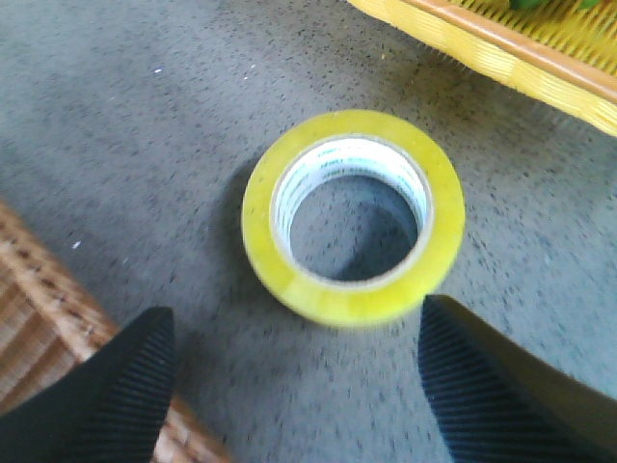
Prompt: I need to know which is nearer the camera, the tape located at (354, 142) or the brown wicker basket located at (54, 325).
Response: I'd say the brown wicker basket.

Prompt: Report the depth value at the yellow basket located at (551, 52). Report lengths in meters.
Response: 0.236 meters or so.

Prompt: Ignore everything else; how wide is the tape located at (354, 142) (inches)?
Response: About 4.4 inches across.

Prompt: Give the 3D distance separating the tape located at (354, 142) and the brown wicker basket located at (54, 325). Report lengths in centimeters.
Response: Somewhere around 17.5 centimeters.

